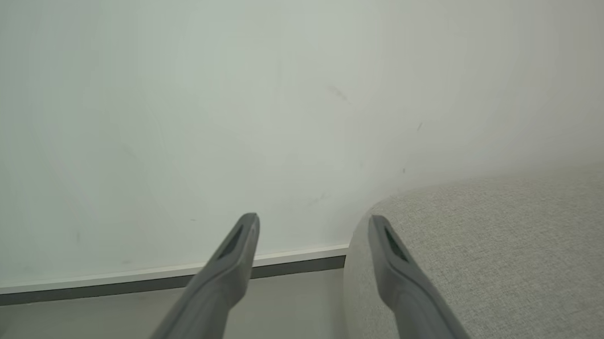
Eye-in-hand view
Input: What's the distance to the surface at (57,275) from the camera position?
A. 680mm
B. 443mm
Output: A
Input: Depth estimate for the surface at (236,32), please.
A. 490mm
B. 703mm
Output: A
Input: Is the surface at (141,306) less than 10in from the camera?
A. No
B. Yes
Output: A
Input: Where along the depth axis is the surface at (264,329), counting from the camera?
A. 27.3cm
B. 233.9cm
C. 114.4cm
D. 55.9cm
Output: D
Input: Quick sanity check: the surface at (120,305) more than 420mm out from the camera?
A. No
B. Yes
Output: B
